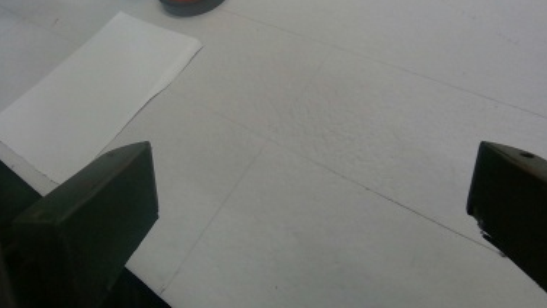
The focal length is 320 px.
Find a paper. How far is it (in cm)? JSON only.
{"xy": [60, 124], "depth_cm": 23.8}
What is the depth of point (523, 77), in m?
0.20
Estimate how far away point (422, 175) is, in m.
0.18
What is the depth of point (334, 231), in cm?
17.2
